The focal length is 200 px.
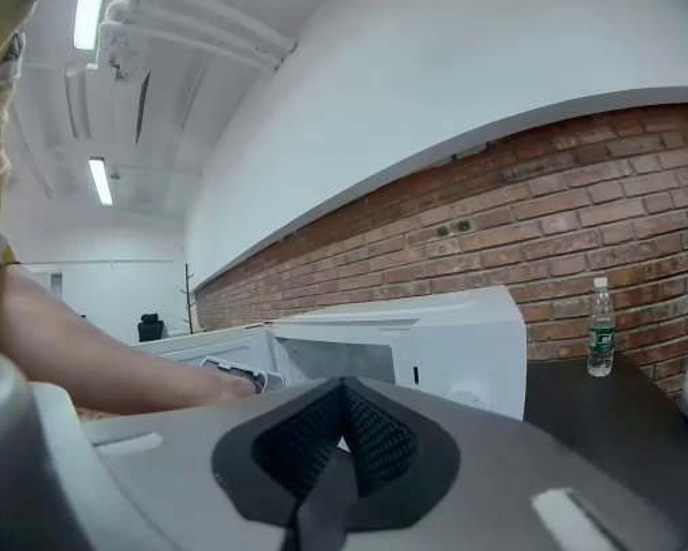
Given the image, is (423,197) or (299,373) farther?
(423,197)

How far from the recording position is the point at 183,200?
315.1 centimetres

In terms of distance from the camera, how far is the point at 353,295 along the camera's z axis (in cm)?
88.7

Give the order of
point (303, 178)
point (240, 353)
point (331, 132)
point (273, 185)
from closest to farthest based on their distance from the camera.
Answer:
point (240, 353) → point (331, 132) → point (303, 178) → point (273, 185)

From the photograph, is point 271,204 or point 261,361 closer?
point 261,361

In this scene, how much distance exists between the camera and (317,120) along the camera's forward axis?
0.814 meters

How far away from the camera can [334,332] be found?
0.288m

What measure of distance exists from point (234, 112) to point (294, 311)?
2154 millimetres

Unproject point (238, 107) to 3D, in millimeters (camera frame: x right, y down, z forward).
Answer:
(-1060, -1702, 1580)

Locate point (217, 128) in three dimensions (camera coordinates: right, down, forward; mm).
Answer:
(-1499, -1744, 1883)

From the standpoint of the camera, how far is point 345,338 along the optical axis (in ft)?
0.904

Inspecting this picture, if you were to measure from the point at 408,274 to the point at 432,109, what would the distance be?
545mm

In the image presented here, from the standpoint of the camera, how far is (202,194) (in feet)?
7.837

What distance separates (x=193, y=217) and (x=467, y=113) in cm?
383.4

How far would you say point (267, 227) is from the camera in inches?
43.93

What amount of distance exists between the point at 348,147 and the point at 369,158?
12.4 centimetres

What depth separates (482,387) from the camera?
5.24 inches

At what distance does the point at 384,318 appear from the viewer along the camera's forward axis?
23.6 centimetres

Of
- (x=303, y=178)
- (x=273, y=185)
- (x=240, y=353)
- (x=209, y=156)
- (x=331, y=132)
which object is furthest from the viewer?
(x=209, y=156)

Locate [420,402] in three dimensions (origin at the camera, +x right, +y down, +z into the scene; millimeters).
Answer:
(34, 57, 79)

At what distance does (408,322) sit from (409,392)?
12.7cm

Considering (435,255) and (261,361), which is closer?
(261,361)

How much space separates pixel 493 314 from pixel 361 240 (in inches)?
28.38
